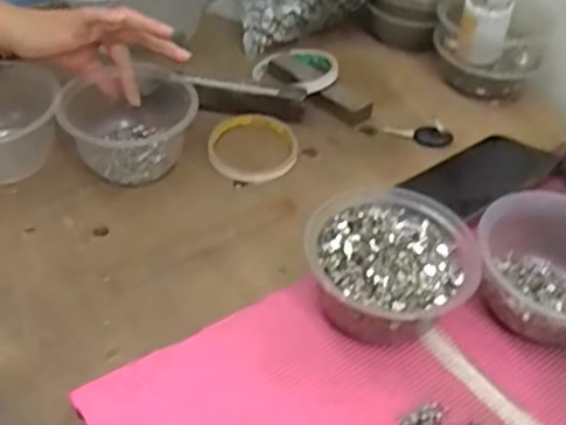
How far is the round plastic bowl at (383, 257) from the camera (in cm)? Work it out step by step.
Edge pixels: (308, 263), (482, 264)
Actual size ≈ 12.3 cm
Size in pixels = sqrt((482 - 308)^2 + (264 - 263)^2) = 174 px
Focal length ≈ 690 px
Distance = focal length * actual size / size in pixels = 690 * 12.3 / 174 = 48.8 cm
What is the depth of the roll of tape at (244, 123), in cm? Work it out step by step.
Edge pixels: (207, 149), (299, 149)
Actual size ≈ 8.5 cm
Size in pixels = 299 - 207 = 92 px
Distance = focal length * actual size / size in pixels = 690 * 8.5 / 92 = 63.8 cm
